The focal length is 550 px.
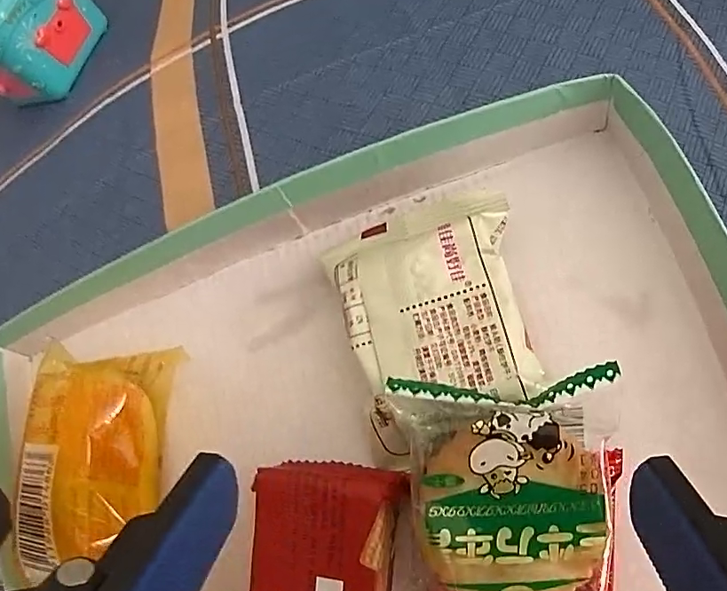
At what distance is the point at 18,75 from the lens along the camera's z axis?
0.274 metres

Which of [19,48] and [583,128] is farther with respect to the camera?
[19,48]

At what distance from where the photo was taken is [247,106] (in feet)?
0.771

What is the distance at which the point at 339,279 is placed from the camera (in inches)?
6.93

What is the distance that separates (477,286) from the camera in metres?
0.159

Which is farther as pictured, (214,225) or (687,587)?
(214,225)

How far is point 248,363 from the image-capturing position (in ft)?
0.644

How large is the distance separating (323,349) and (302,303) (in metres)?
0.020

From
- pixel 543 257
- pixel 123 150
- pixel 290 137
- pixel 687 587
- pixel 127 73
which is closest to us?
pixel 687 587

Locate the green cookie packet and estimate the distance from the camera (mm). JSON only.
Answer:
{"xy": [509, 525], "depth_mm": 121}

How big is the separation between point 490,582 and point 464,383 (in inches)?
2.25

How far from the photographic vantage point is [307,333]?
0.192 meters

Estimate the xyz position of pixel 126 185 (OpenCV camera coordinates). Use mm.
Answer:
(-117, -54, 246)

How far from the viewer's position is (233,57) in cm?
24.8

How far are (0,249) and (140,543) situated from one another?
0.270 meters

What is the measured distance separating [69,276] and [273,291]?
120 mm

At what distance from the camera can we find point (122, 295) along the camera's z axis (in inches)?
8.30

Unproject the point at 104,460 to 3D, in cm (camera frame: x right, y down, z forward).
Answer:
(-8.8, 5.4, 16.3)
